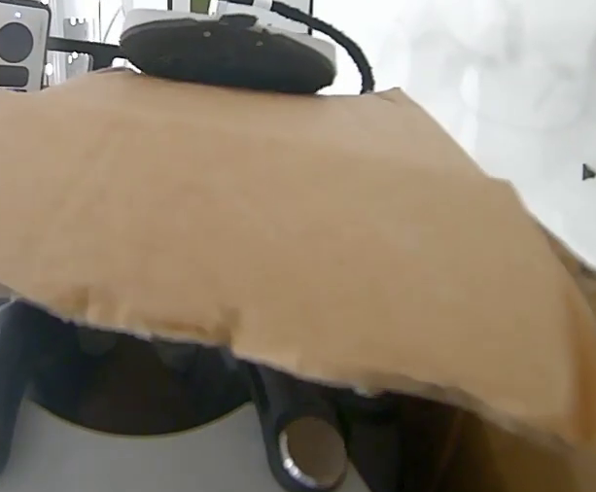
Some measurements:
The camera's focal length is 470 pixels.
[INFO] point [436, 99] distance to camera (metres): 0.346
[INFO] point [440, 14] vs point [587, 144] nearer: point [587, 144]
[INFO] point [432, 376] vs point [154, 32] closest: point [432, 376]
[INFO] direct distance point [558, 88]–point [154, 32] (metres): 0.212
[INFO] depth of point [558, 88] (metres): 0.240
